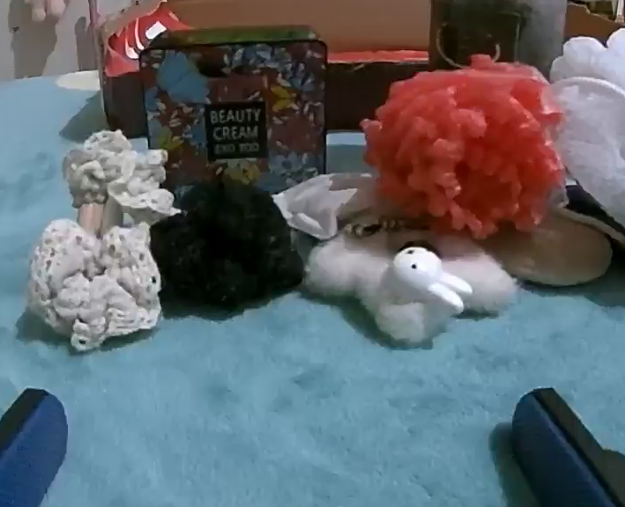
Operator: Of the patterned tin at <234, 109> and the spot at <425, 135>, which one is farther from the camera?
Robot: The patterned tin at <234, 109>
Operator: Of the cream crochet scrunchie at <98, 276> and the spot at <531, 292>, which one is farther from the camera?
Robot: The spot at <531, 292>
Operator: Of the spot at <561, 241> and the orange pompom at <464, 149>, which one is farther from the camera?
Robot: The spot at <561, 241>
